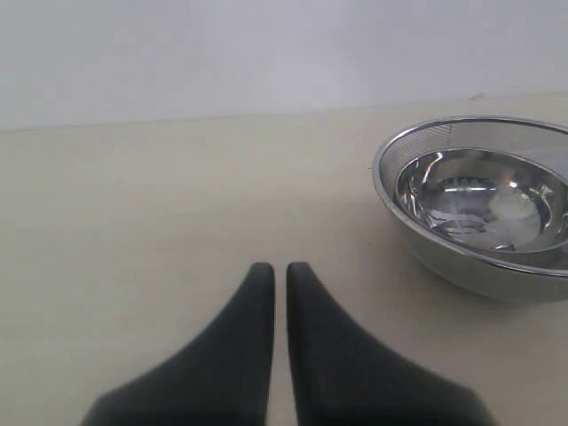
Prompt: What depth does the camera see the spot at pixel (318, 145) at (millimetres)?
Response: 600 millimetres from the camera.

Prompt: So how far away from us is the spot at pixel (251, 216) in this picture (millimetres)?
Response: It's about 461 millimetres away.

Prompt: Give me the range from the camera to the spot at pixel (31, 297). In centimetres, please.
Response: About 37.1 centimetres.

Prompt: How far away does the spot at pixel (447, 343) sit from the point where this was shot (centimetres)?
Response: Approximately 31.8 centimetres.

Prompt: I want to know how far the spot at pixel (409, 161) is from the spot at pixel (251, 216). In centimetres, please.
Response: That's roughly 16.9 centimetres.

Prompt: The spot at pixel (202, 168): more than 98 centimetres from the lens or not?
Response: No.

